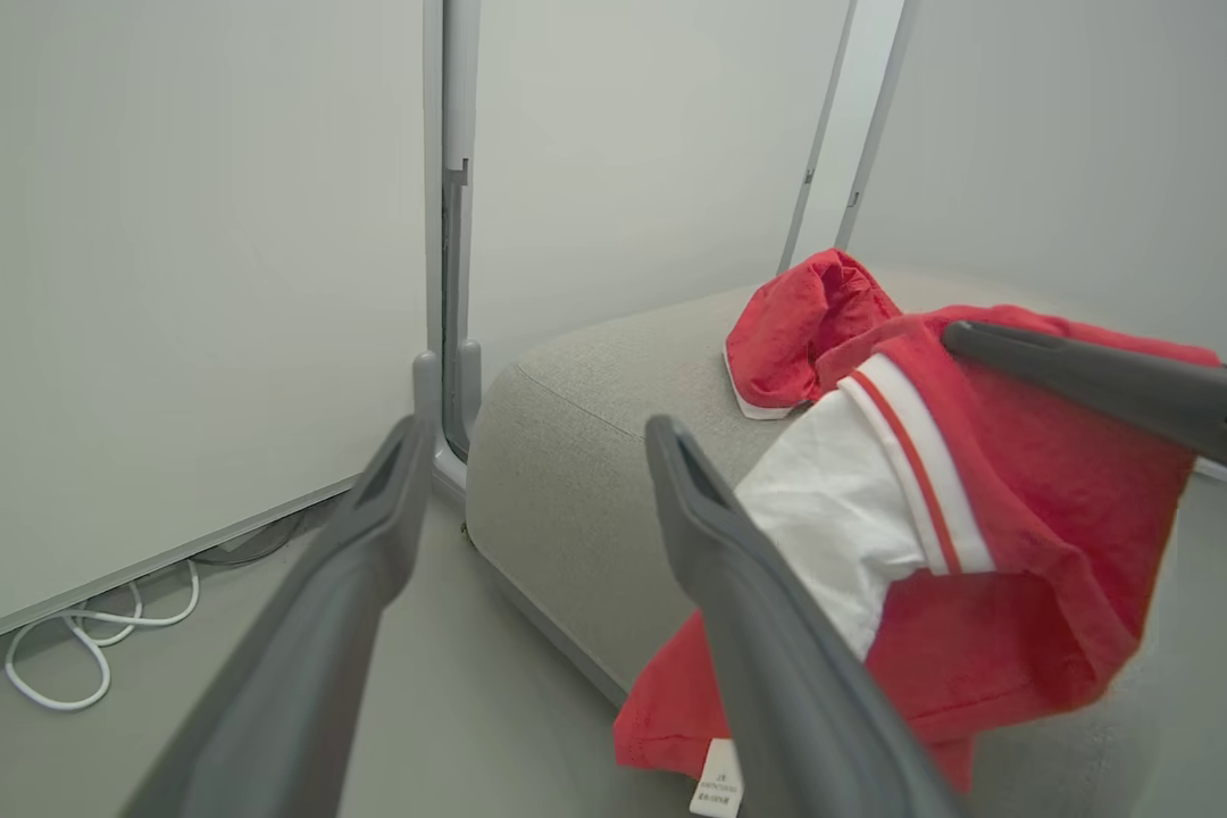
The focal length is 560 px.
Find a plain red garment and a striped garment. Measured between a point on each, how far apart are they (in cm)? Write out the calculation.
Plain red garment: at (798, 317), depth: about 40.6 cm
Striped garment: at (1024, 534), depth: about 15.2 cm
Gap in the image plane: about 10.6 cm
Depth gap = 40.6 - 15.2 = 25.4 cm
Distance = sqrt(gap in the image plane^2 + depth gap^2) = sqrt(10.6^2 + 25.4^2) = 27.5 cm
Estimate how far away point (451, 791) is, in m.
0.51
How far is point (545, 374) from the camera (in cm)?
54.2
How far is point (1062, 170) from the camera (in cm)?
101.8
